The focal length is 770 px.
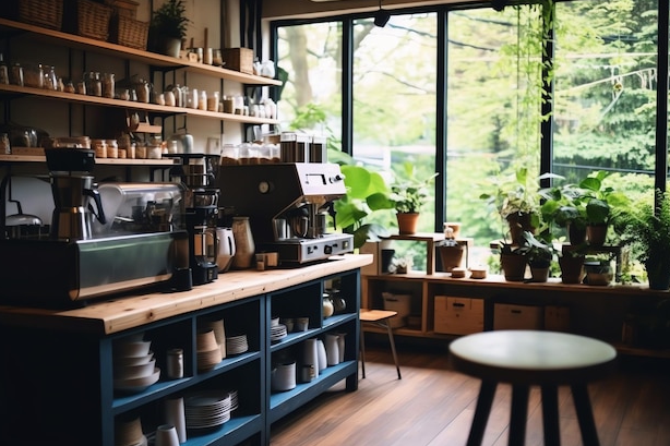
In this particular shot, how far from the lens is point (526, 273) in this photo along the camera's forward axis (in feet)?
18.3

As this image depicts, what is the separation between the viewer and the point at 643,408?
4.24m

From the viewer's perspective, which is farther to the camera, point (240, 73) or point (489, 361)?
point (240, 73)

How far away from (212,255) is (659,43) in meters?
3.58

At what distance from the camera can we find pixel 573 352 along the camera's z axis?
2.37m

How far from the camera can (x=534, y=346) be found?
8.09ft

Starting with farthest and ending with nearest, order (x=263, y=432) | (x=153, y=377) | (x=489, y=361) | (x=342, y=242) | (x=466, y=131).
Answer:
(x=466, y=131), (x=342, y=242), (x=263, y=432), (x=153, y=377), (x=489, y=361)

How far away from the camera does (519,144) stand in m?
5.67

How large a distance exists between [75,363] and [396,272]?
3.40 meters

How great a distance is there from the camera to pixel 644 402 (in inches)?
171

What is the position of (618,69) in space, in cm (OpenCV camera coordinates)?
(201, -109, 544)

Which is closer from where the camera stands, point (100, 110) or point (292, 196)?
point (292, 196)

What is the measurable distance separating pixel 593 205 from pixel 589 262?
42cm

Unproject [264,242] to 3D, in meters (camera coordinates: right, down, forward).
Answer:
(-0.37, 0.10, 4.01)

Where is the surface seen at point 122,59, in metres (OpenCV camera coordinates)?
(-1.36, -1.05, 4.93)

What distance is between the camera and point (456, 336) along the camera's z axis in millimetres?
5449

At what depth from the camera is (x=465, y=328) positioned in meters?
5.45

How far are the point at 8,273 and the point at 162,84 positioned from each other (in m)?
2.77

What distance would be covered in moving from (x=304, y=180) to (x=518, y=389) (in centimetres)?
198

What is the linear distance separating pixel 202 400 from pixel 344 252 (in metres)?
1.38

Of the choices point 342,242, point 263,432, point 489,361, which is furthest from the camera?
point 342,242

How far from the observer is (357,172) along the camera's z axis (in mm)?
5629
